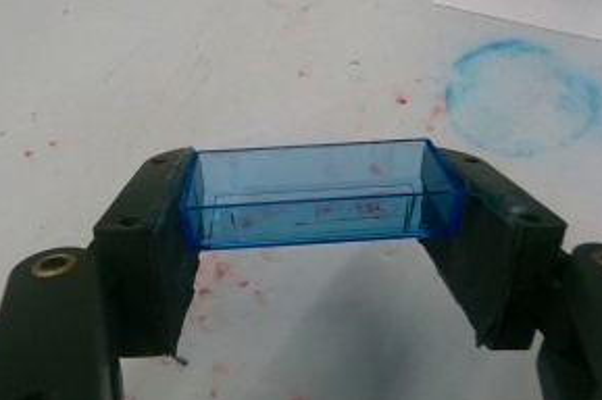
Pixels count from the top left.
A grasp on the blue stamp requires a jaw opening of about five centimetres.
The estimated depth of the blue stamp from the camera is fifteen centimetres.
